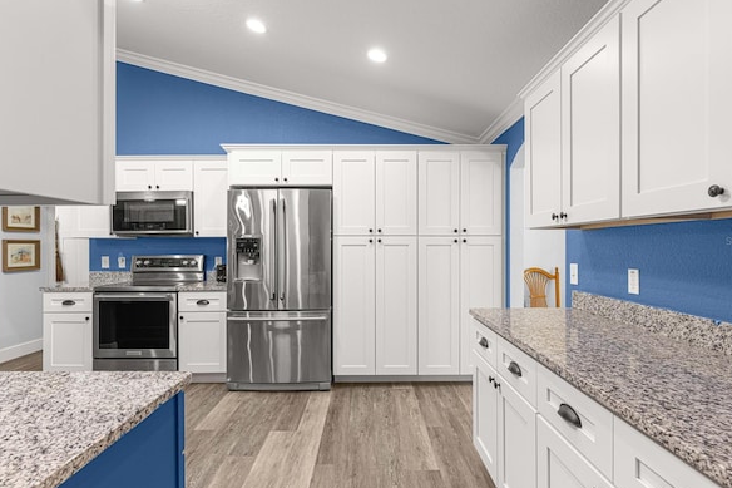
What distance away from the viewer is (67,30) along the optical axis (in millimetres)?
609

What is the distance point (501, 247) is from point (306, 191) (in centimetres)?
187

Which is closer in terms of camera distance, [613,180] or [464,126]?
[613,180]

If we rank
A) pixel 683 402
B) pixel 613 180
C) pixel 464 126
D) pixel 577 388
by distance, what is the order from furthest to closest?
pixel 464 126 → pixel 613 180 → pixel 577 388 → pixel 683 402

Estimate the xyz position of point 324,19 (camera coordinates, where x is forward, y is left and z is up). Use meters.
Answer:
(2.73, 0.28, 1.52)

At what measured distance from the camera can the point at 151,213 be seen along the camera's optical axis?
12.9ft

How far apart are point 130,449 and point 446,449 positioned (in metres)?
2.09

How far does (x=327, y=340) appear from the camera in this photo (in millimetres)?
3592

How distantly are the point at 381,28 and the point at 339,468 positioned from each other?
2763 mm

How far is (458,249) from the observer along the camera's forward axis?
148 inches

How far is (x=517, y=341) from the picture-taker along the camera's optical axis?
1659mm

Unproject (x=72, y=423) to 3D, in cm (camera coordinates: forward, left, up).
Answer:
(87, 62, -38)

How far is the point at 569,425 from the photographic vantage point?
49.2 inches

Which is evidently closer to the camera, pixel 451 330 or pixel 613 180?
pixel 613 180

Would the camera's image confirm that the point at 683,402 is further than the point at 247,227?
No

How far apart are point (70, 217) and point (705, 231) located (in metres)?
4.93

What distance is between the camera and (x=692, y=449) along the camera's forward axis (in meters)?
0.77

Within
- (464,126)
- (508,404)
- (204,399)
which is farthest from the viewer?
(464,126)

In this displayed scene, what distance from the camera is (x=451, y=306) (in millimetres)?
3757

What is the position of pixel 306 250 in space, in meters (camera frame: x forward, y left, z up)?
(3.58, 0.53, -0.06)

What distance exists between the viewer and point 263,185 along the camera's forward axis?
3.71 metres

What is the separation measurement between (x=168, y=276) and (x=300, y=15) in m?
2.91

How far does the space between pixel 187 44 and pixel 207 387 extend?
316 cm
